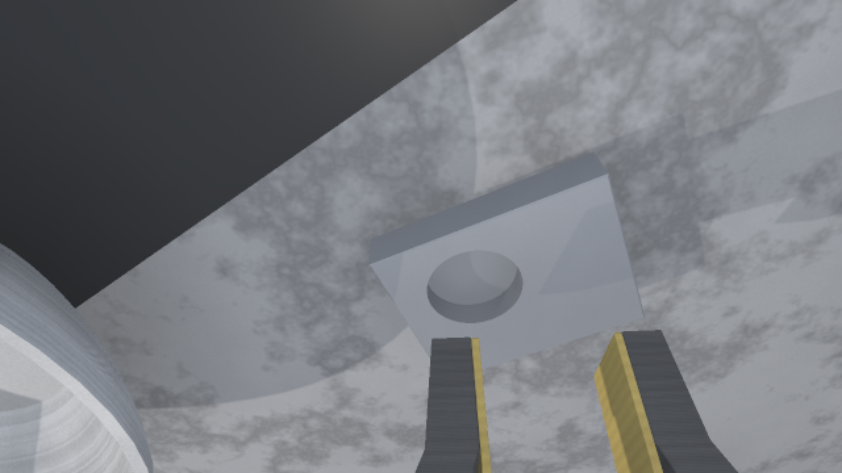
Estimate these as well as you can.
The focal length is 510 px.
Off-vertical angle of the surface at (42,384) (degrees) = 90
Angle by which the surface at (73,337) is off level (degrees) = 58
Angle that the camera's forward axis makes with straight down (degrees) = 36
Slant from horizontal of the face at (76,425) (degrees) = 45
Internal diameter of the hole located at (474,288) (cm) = 3
